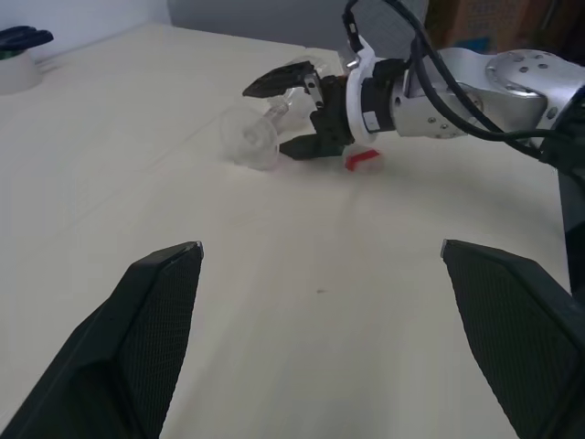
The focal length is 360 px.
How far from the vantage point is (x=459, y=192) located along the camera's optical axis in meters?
0.357

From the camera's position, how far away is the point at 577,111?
0.238 m

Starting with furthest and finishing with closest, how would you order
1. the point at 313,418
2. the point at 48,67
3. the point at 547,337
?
1. the point at 48,67
2. the point at 313,418
3. the point at 547,337

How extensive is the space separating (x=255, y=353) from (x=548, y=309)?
7.64 inches

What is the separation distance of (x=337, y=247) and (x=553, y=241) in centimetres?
19.3

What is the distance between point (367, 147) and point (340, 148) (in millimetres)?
69

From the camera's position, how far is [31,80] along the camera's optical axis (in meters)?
0.526

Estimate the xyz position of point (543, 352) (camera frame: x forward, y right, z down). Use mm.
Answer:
(63, 45, 23)

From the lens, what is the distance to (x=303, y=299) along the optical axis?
263 millimetres

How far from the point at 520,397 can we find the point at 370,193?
29.6cm

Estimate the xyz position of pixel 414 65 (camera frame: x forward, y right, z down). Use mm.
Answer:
(263, 89, -115)

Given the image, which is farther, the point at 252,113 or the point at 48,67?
the point at 48,67

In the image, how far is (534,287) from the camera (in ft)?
0.223

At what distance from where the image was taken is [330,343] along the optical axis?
0.777ft

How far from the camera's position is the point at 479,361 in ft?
0.275

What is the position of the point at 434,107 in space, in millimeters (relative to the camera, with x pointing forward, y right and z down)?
(260, 103, -83)

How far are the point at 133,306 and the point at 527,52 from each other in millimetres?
316

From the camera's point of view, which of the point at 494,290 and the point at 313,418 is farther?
the point at 313,418

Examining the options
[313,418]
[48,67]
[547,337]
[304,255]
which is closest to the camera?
[547,337]

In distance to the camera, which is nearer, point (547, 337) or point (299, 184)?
point (547, 337)

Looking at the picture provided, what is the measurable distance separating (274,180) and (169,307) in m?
0.302

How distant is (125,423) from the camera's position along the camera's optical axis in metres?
0.062

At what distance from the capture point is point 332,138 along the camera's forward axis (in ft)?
1.108
